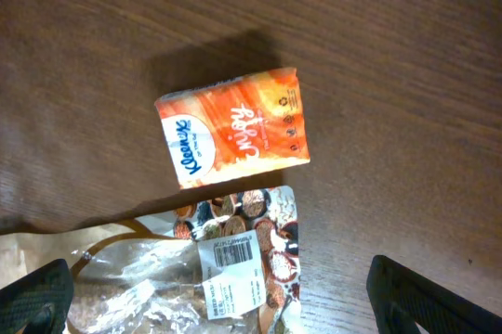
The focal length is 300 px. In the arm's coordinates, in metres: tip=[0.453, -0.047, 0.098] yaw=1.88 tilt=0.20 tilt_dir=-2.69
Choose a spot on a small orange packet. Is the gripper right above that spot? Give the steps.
Small orange packet: at (232, 121)
Spot straight below the gripper: (225, 179)
Gap right in the image ≈ 0.004 m
Gap up in the image ≈ 0.041 m
Image right, in the arm's axes = (cos(yaw), sin(yaw)) = (cos(1.88), sin(1.88)) = (-0.304, 0.953)
Image up, in the arm's axes = (-sin(yaw), cos(yaw)) = (-0.953, -0.304)
Move = gap right · image right + gap up · image up = 0.004 · (-0.304, 0.953) + 0.041 · (-0.953, -0.304) = (-0.040, -0.009) m
Goal = tip + move = (0.453, -0.047) + (-0.040, -0.009) = (0.413, -0.056) m
Distance to move = √((-0.040)² + (-0.009)²) = 0.041 m
Lined up (within 0.02 m)? 0.041 ≥ 0.02, so no
